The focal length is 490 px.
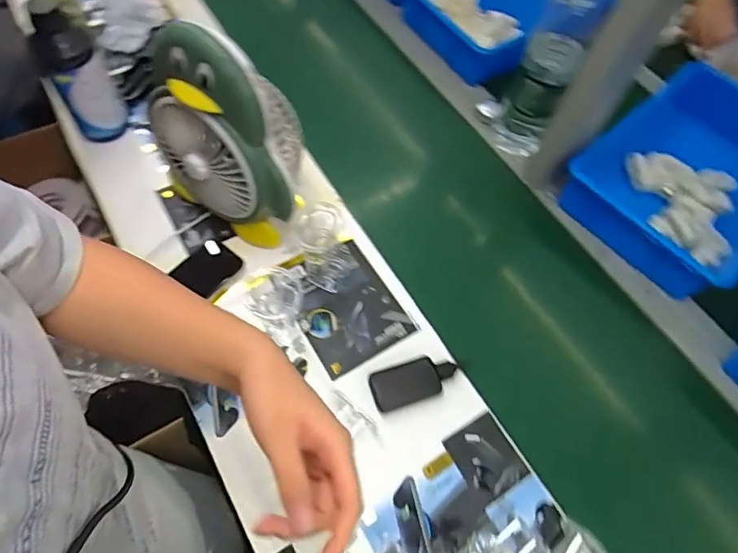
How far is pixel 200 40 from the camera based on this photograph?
526mm

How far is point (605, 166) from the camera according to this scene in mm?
741

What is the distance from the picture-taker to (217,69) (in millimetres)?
533

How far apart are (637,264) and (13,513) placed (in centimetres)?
80.5

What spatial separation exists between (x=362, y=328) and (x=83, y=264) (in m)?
0.389

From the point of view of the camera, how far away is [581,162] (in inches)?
28.93

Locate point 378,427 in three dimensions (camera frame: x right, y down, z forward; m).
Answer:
(0.012, 0.194, 0.631)

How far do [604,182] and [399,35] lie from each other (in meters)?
0.541

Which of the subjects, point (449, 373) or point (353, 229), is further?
point (353, 229)

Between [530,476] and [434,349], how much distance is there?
19.5cm

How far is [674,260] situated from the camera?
2.325ft

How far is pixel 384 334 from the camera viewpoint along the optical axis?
0.684 m

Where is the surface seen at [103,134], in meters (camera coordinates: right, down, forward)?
(-0.439, -0.234, 0.787)

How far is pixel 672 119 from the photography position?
35.58 inches

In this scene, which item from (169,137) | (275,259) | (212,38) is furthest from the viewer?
(275,259)

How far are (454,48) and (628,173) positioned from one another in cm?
39.1

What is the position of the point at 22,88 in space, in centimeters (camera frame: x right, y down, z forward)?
(-97.3, -52.7, 133.2)

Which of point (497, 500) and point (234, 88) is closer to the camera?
point (234, 88)

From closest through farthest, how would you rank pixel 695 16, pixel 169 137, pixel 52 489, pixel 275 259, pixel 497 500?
pixel 52 489, pixel 497 500, pixel 169 137, pixel 275 259, pixel 695 16

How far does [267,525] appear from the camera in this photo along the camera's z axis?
29.9cm

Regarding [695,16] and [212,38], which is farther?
[695,16]

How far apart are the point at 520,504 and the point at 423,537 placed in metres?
0.126

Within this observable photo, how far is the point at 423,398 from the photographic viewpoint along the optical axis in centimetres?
64.2
